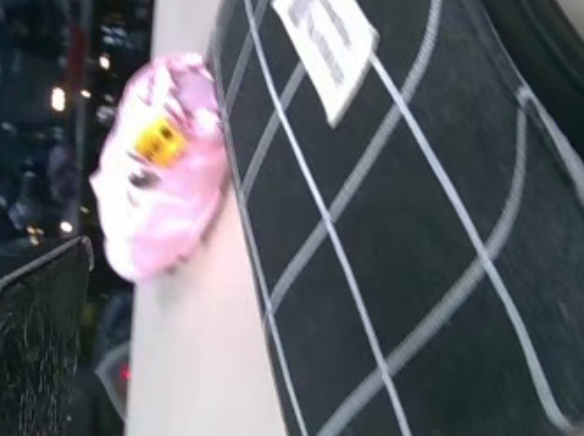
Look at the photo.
less depth (the point at (293,279) vs the point at (534,163)) - the point at (534,163)
less depth (the point at (211,156) vs the point at (397,286)) - the point at (397,286)
less depth (the point at (279,382) vs the point at (135,142)) - the point at (279,382)
measured depth of the point at (577,291) - 8.4 centimetres
line length the point at (397,286) to the point at (293,279) - 5.3 centimetres
